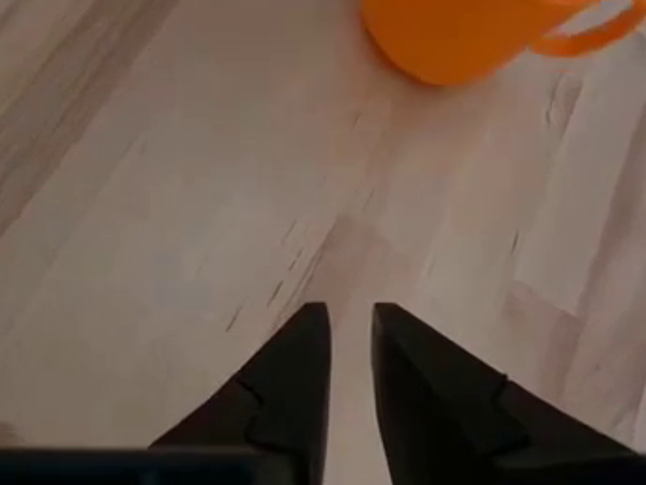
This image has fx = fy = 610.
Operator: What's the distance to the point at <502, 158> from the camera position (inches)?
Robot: 12.5 inches
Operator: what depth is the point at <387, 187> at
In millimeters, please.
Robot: 291 millimeters
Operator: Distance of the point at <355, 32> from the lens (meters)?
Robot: 0.302 meters
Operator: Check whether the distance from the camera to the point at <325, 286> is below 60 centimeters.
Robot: Yes
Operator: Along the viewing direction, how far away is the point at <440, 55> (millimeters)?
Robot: 278 millimeters
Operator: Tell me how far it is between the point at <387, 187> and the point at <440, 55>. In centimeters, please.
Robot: 6.4 centimeters
